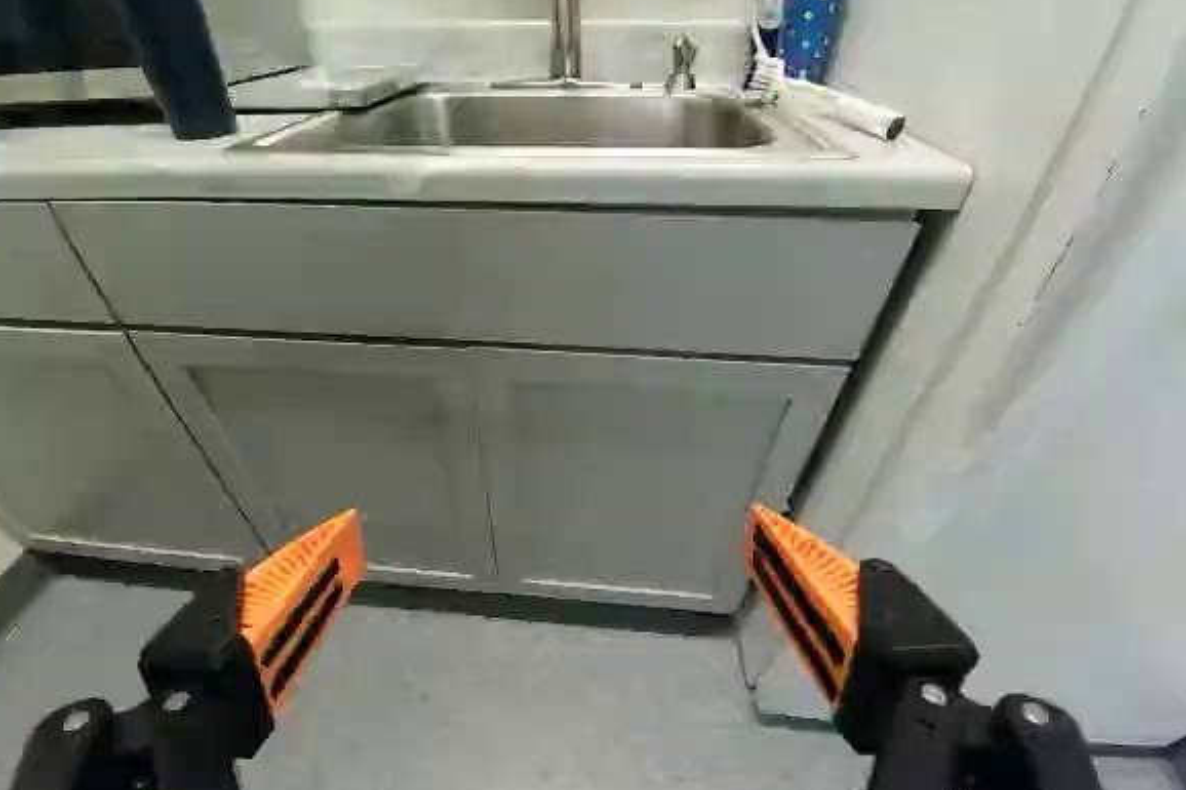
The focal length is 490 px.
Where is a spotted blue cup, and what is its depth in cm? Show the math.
Location: (813, 27)
Endpoints: (783, 23), (840, 30)
Size in pixels = sqrt((840 - 783)**2 + (30 - 23)**2) = 57 px
True size ~ 8.5 cm
Distance from the camera = focal length * true size / size in pixels = 490 * 8.5 / 57 = 73.1 cm
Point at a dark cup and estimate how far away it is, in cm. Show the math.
Location: (175, 40)
Endpoints: (138, 56), (209, 35)
Size in pixels = sqrt((209 - 138)**2 + (56 - 35)**2) = 74 px
True size ~ 7.6 cm
Distance from the camera = focal length * true size / size in pixels = 490 * 7.6 / 74 = 50.3 cm
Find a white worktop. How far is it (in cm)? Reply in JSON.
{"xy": [1, 173], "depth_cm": 51.1}
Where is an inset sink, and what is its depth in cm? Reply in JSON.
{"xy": [583, 122], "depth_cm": 83.9}
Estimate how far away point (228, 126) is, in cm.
57.0
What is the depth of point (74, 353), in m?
0.671
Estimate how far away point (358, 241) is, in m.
0.526
